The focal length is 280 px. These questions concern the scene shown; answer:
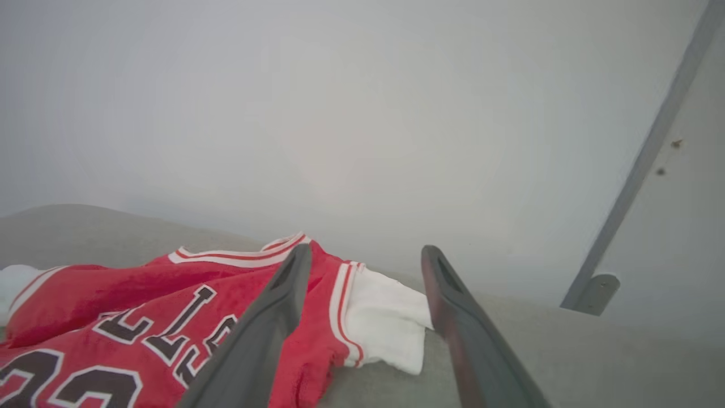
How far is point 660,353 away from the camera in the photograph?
8.51 inches

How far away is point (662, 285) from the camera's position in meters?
0.40

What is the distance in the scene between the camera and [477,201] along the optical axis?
374 millimetres

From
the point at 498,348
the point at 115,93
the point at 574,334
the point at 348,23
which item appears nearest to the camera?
the point at 498,348

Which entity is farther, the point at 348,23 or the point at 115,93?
the point at 115,93

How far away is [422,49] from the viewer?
0.30m

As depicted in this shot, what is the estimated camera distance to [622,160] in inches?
12.28

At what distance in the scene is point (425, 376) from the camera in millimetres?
201

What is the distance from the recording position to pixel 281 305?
0.08 meters

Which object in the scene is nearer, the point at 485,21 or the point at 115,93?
the point at 485,21

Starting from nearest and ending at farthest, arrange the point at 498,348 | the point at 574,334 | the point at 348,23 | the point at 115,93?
the point at 498,348, the point at 574,334, the point at 348,23, the point at 115,93

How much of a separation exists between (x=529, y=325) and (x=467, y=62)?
26.7cm

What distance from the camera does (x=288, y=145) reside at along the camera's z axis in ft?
1.32

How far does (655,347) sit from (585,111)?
0.23 metres

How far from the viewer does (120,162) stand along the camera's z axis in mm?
510

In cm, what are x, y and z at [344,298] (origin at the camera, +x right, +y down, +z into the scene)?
(-1.5, 8.2, 24.0)

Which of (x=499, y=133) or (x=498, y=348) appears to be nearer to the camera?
(x=498, y=348)

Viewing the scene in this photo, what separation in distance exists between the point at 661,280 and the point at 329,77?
0.56 metres

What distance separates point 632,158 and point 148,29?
2.080 ft

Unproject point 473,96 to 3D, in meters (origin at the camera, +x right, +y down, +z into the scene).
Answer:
(0.127, -0.120, 0.315)

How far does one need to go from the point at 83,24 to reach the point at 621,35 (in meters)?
0.68

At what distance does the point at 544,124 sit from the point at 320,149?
275 mm

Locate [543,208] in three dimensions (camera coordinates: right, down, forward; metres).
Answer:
(0.234, 0.008, 0.358)
